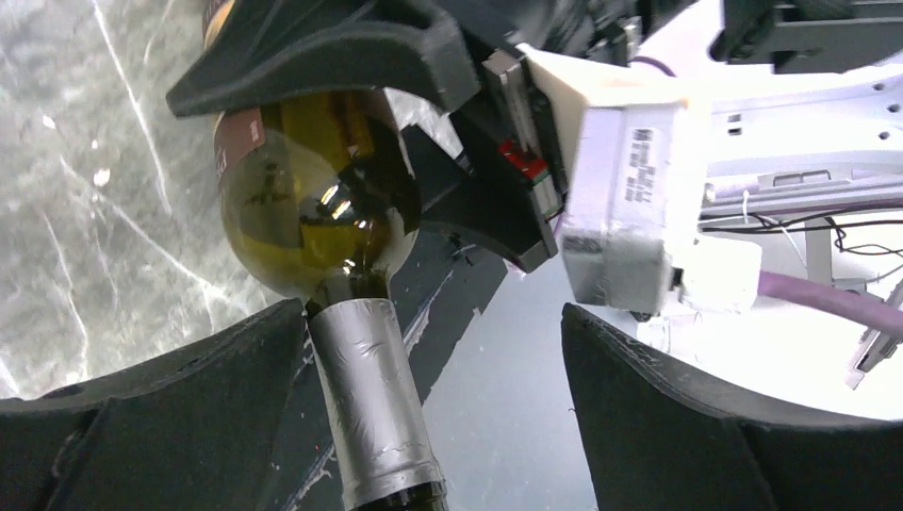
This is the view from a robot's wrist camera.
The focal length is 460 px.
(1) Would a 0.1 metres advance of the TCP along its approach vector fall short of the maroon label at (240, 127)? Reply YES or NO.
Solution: NO.
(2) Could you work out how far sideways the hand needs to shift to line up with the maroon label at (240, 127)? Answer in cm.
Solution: Left 6.6 centimetres.
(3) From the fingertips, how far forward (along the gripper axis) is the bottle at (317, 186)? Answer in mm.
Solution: 29 millimetres.
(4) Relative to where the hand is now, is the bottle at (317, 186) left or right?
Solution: Left.
